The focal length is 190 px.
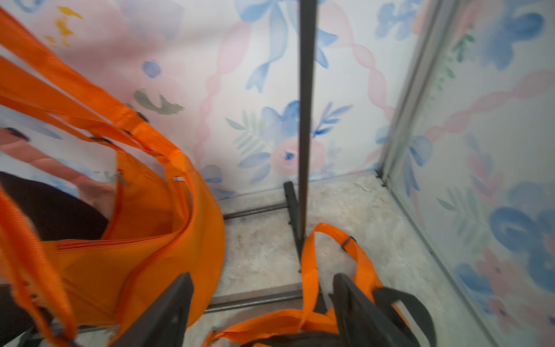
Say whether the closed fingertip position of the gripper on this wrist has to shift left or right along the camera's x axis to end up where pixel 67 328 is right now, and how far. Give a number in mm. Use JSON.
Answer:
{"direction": "left", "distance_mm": 200}

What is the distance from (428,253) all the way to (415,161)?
181 mm

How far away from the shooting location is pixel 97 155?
43.9 centimetres

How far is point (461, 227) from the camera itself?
1.144 ft

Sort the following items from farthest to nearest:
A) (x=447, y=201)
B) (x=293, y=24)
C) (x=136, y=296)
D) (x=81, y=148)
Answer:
(x=81, y=148) → (x=447, y=201) → (x=293, y=24) → (x=136, y=296)

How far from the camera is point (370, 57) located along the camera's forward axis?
14.23 inches

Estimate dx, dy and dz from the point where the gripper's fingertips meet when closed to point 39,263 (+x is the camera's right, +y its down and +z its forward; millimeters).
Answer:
(-207, 26, 82)

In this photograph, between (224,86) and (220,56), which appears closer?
(220,56)

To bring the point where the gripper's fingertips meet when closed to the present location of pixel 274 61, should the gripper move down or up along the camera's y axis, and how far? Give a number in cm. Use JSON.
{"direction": "up", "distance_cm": 24.0}

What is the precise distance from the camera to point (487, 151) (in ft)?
0.94

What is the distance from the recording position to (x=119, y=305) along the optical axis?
0.868ft

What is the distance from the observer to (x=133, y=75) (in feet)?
1.13

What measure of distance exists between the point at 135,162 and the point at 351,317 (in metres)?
0.43

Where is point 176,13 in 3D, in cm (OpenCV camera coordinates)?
(-13.4, -22.7, 29.4)

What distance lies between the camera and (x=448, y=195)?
36.4cm

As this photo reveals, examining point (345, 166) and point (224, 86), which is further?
point (345, 166)

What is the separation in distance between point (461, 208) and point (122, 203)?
0.63 meters

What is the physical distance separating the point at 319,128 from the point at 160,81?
335 mm

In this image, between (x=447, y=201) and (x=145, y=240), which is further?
(x=447, y=201)

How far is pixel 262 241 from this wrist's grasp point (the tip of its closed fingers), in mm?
371

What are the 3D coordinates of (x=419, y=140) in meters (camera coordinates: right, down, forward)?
(0.328, -0.065, 0.410)

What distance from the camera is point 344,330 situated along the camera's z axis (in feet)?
0.27

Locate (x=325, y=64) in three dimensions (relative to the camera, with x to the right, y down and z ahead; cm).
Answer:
(11.2, -19.0, 36.2)

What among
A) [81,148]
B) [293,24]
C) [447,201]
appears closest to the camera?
[293,24]

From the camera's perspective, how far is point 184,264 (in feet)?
1.07

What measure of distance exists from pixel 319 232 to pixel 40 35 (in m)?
0.59

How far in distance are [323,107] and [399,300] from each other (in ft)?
1.15
